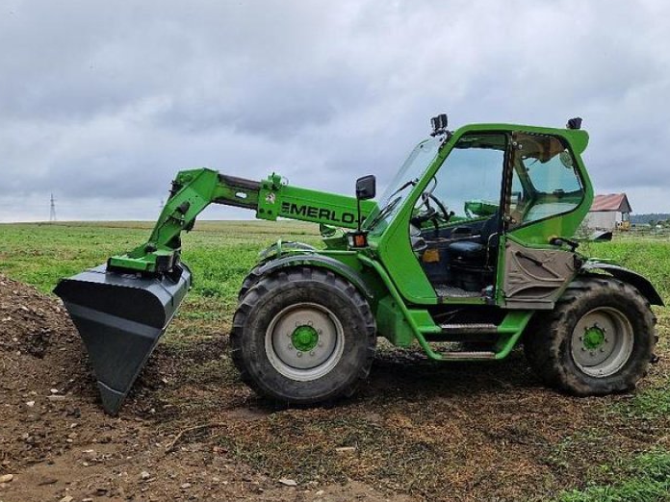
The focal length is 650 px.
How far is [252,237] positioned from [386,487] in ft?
131

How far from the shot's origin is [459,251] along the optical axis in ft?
20.3

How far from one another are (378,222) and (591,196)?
203 centimetres

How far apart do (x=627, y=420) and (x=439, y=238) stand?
2.31 m

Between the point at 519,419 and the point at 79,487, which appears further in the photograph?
the point at 519,419

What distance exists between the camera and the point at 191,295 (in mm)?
11308

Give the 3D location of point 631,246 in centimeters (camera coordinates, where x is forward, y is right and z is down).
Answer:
(2207, 1010, -15)

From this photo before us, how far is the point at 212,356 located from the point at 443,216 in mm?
2983

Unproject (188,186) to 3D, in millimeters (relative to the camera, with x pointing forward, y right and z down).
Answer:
(6648, -1492, -660)

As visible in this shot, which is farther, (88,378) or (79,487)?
(88,378)

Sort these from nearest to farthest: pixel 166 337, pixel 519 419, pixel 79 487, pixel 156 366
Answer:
pixel 79 487 → pixel 519 419 → pixel 156 366 → pixel 166 337

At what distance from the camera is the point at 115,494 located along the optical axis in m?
3.83

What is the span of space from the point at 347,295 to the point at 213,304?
218 inches

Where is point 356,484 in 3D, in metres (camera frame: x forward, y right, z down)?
(4.08, 0.14, 1.47)

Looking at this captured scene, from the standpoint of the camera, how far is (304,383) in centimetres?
547

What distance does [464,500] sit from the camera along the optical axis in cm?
387

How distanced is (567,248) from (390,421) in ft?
7.66

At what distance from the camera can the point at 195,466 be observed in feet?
14.0

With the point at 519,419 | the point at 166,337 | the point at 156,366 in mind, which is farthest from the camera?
the point at 166,337

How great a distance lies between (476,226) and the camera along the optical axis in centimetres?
635

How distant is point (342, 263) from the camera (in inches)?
230

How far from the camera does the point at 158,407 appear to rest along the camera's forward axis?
5492 millimetres
